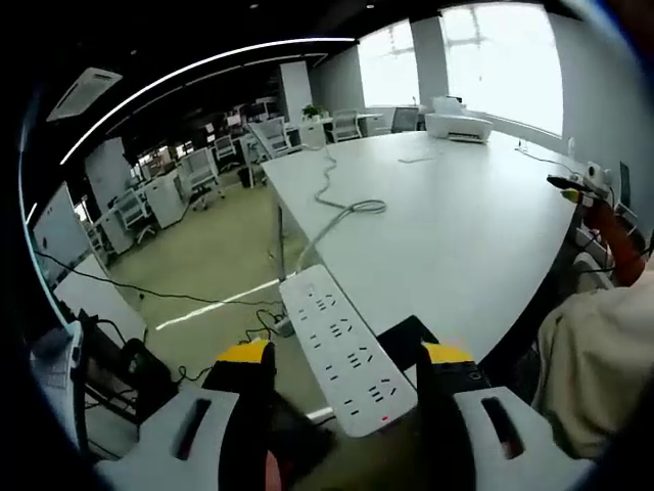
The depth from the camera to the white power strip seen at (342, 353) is 19.6cm.
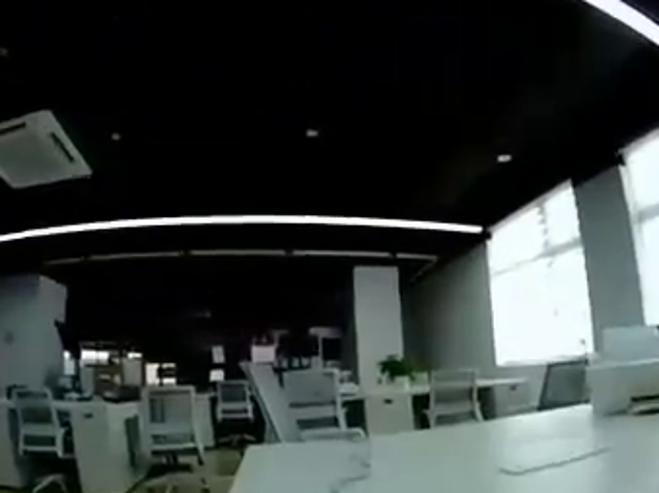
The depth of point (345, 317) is 651.4cm.
